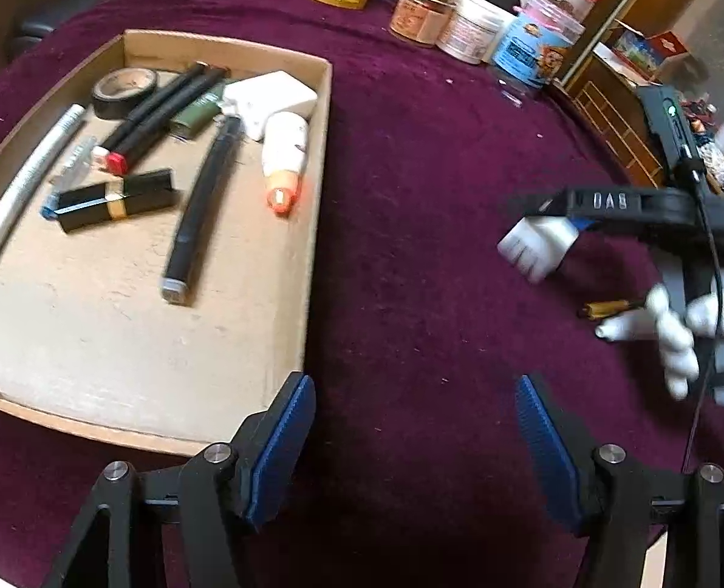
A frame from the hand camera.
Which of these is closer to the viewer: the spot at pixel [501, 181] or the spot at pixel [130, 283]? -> The spot at pixel [130, 283]
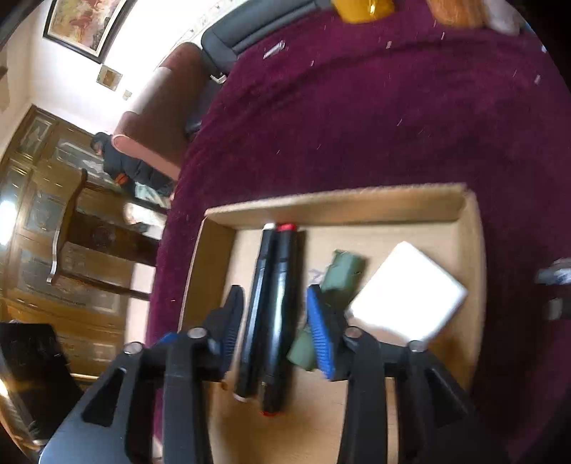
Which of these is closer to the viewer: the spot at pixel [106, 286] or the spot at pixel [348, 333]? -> The spot at pixel [348, 333]
